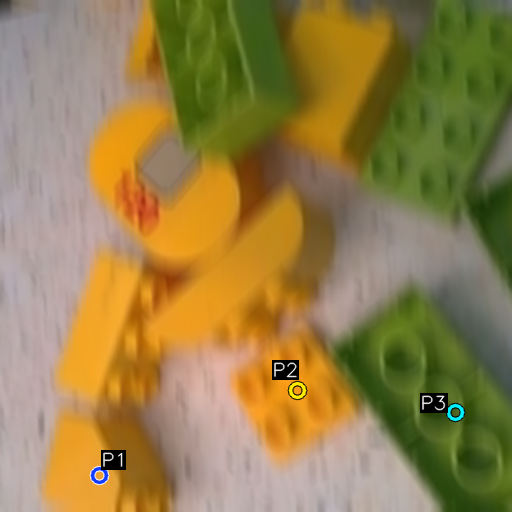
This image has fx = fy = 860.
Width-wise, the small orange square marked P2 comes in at 32 mm.
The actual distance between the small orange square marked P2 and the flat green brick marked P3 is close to 49 mm.
